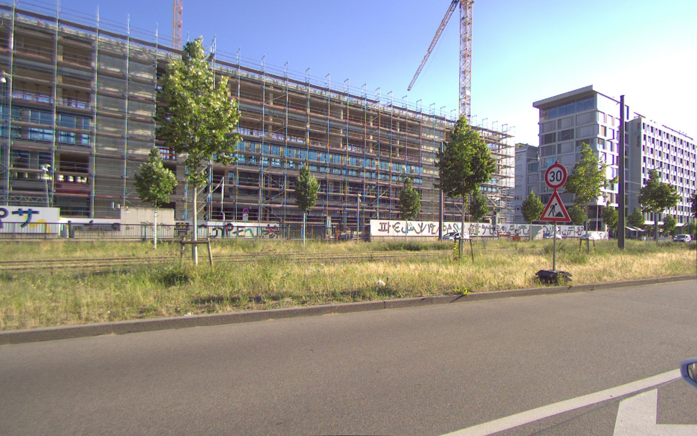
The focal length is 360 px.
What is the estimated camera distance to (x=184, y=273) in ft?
27.3

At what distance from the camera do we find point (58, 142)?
3512 cm

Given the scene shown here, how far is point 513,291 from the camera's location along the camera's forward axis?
757cm

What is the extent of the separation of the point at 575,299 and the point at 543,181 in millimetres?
3013

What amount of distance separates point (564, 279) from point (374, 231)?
38.9 m

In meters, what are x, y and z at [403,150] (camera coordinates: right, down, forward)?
(9.40, -12.18, 64.87)

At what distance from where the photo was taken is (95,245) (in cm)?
1958

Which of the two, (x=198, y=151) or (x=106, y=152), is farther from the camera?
(x=106, y=152)

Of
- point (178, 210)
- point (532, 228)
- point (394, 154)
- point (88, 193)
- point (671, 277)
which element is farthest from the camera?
point (394, 154)

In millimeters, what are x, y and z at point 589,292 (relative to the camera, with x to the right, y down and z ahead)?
(5364, 1550, 8060)

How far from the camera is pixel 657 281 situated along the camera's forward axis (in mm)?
9785

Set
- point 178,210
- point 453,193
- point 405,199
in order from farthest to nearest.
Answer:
point 178,210, point 405,199, point 453,193

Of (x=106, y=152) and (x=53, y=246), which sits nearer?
(x=53, y=246)

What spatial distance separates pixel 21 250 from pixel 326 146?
36.5m

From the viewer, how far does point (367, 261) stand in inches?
537

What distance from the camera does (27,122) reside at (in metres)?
32.5

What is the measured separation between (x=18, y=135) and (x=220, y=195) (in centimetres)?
1850

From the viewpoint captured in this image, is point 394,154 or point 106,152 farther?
point 394,154

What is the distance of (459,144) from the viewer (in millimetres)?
13918

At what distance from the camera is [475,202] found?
3771 cm

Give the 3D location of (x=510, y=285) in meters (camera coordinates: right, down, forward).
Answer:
(3.53, 1.38, 7.92)

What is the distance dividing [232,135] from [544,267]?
9959 mm

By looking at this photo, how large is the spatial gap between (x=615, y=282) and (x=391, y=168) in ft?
155
